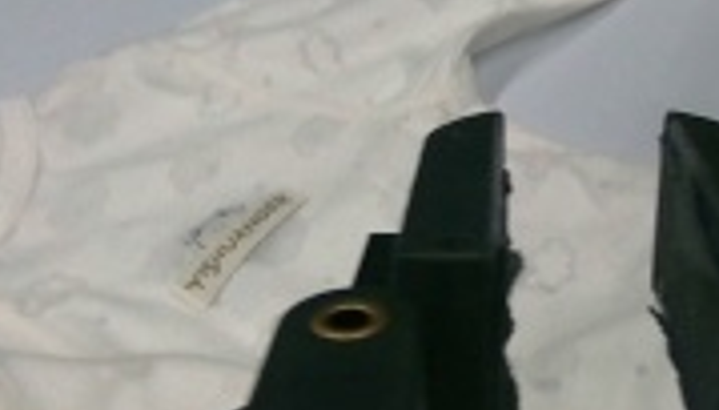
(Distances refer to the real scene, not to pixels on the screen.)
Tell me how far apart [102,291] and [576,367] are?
5.18 inches

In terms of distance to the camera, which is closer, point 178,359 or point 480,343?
point 480,343

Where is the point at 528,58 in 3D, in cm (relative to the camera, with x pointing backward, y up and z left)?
(-28.3, 4.8, -5.6)

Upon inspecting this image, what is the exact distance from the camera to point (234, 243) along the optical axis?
0.251 metres

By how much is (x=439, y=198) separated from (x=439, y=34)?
8.69 inches

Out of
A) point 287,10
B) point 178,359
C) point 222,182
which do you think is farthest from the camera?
point 287,10

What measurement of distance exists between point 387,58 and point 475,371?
0.227m

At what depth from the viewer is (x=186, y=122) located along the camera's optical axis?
0.297 meters

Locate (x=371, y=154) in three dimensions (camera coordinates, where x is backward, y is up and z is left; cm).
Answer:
(-26.4, 1.5, -0.5)

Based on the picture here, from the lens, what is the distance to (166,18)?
0.341m

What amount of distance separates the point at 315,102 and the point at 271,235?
5.7cm

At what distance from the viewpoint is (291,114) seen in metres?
0.287

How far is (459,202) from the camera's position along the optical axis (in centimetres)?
8.9

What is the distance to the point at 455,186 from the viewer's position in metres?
0.092

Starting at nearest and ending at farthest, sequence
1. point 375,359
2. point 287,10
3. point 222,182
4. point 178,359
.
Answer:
1. point 375,359
2. point 178,359
3. point 222,182
4. point 287,10

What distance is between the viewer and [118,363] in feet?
0.769

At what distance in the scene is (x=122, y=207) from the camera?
0.274 meters

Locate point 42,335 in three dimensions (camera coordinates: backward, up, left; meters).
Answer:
(-0.249, -0.035, 0.082)

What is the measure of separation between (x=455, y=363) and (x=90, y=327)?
0.184m

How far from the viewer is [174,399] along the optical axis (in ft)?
0.728

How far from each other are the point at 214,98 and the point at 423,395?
0.238m

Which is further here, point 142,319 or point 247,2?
point 247,2

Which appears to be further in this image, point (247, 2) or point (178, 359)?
point (247, 2)
